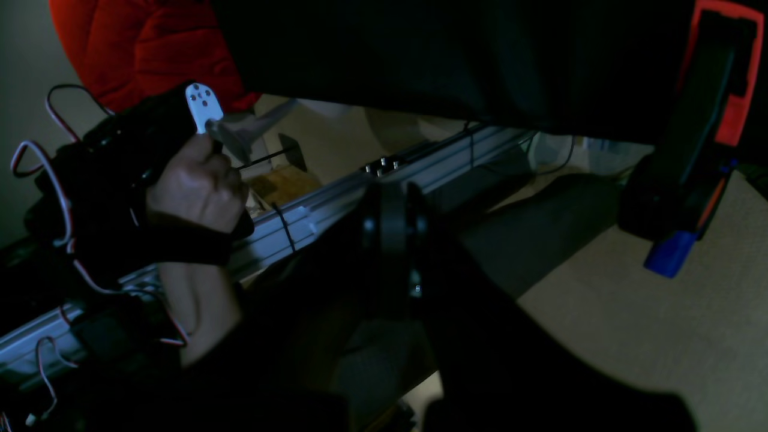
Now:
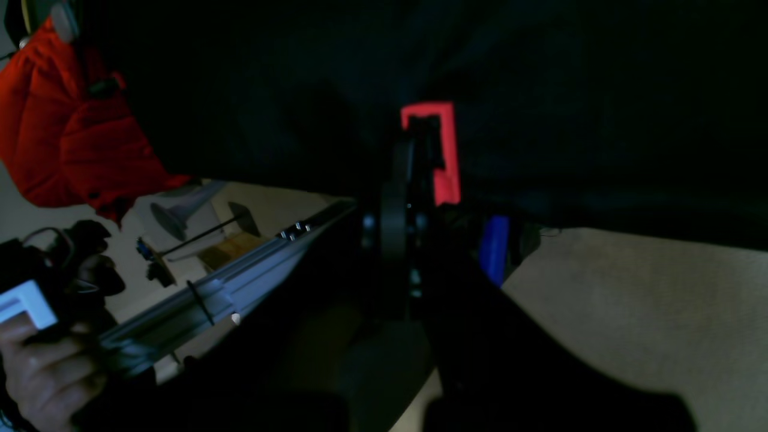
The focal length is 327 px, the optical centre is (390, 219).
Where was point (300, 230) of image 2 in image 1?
[386, 167]
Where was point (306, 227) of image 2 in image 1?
[393, 163]
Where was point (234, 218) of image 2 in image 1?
[282, 151]
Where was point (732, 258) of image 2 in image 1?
out of view
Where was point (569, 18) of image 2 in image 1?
out of view
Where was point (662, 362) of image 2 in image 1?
[727, 360]
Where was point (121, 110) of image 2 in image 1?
[194, 20]
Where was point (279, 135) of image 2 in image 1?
[426, 42]
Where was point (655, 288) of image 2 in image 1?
[744, 283]
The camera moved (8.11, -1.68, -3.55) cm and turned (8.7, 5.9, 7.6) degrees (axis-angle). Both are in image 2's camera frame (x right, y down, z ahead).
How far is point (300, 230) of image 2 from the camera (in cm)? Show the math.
Same point in image 1: (386, 167)
Lens distortion: small
Corrected for the turn = (386, 167) rotated by (-8.7, -5.9, -7.6) degrees = (349, 220)
Shift in x = 349 - 300 = 49 px
Pixels from centre = 349 - 390 = -41 px
Depth = (focal length · move right - pixels from centre · move ahead) / shift = (327 · 8.11 - (-41) · (-3.55)) / 49 = (2651.97 - 145.55) / 49 = 2506.42 / 49 = 51.2 cm
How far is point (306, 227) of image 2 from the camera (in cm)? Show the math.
Same point in image 1: (393, 163)
Lens distortion: small
Corrected for the turn = (393, 163) rotated by (-8.7, -5.9, -7.6) degrees = (355, 215)
Shift in x = 355 - 306 = 49 px
Pixels from centre = 355 - 390 = -35 px
Depth = (focal length · move right - pixels from centre · move ahead) / shift = (327 · 8.11 - (-35) · (-3.55)) / 49 = (2651.97 - 124.25) / 49 = 2527.72 / 49 = 51.6 cm
